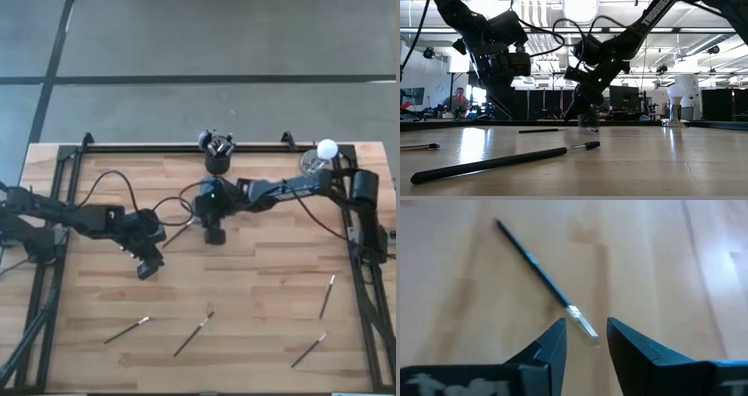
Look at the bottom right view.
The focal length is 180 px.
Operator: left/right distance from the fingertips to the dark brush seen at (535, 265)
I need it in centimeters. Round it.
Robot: 4 centimeters left.
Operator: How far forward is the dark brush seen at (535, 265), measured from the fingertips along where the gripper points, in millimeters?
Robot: 55 millimeters.
